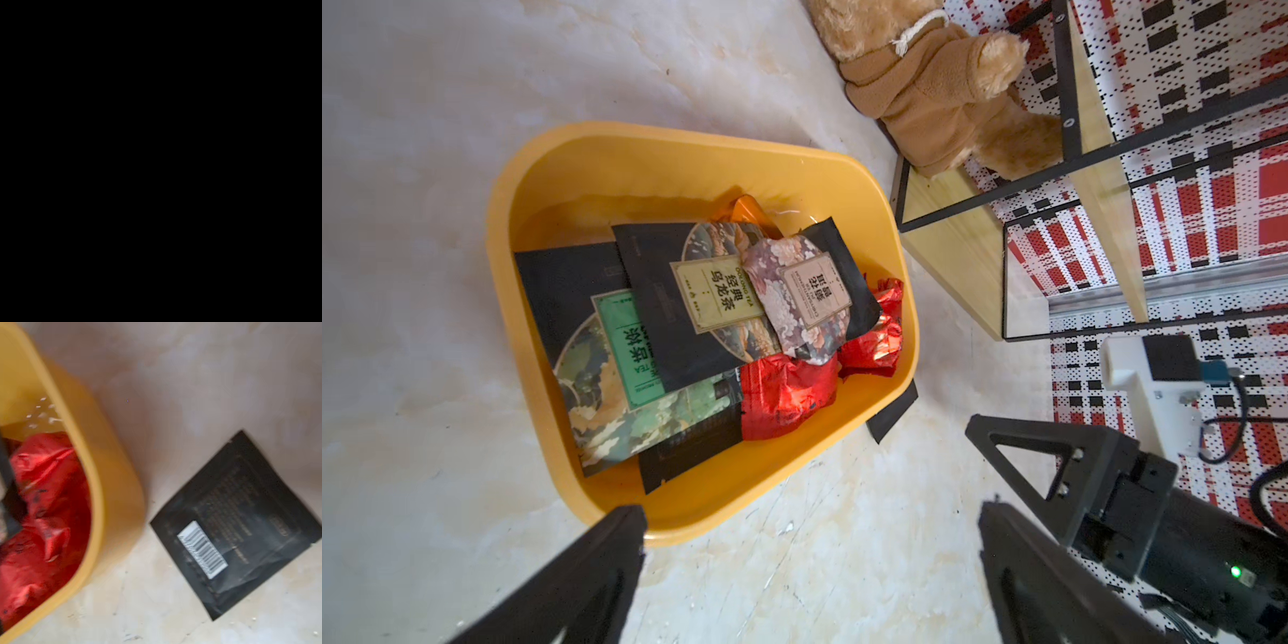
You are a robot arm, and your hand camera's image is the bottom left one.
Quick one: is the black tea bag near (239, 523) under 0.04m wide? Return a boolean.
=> False
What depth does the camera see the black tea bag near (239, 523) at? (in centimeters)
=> 17.4cm.
